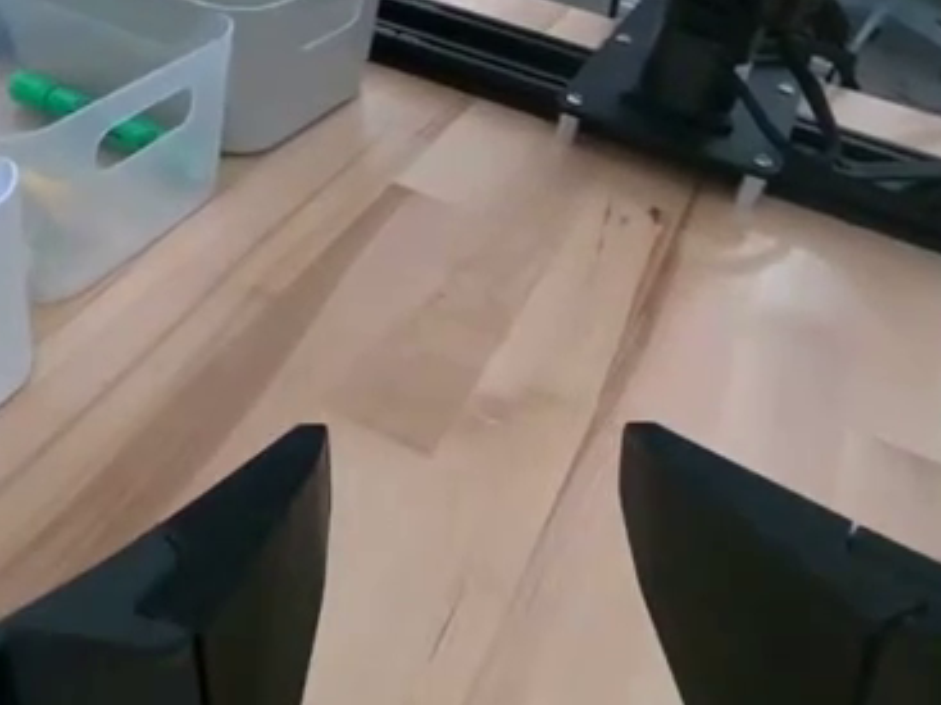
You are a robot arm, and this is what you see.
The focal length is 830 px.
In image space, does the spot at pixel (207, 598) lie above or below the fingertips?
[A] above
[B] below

[B] below

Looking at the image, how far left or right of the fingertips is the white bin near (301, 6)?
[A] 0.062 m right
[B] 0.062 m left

[B] 0.062 m left

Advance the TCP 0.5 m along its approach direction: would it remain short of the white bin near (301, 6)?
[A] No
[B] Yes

[A] No

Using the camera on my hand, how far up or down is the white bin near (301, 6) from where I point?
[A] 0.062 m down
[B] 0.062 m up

[B] 0.062 m up

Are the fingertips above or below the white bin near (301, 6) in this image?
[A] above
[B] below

[B] below

